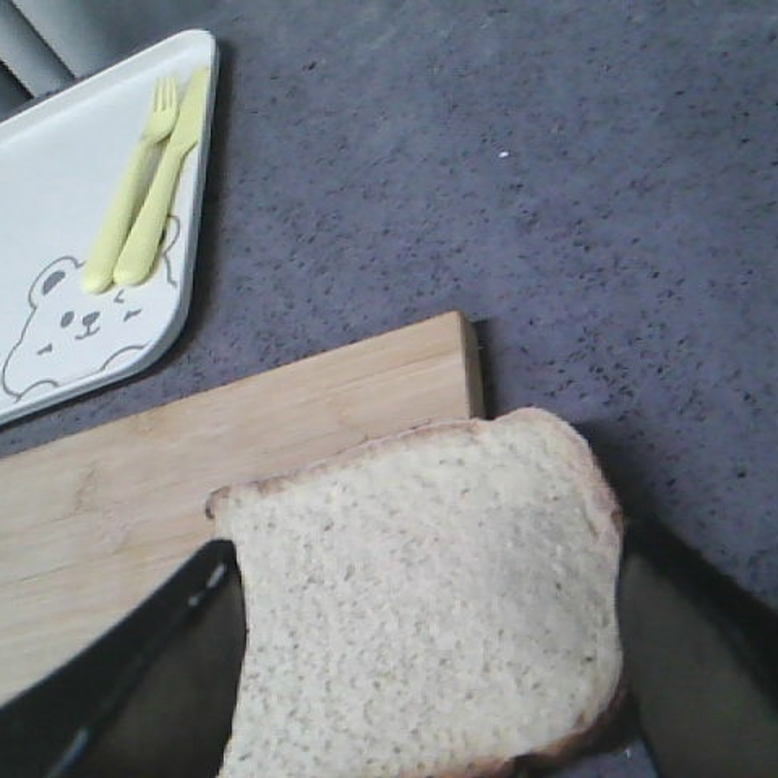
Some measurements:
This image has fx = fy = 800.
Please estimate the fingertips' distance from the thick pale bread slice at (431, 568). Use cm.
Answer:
12.4 cm
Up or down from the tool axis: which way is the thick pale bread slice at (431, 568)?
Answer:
down
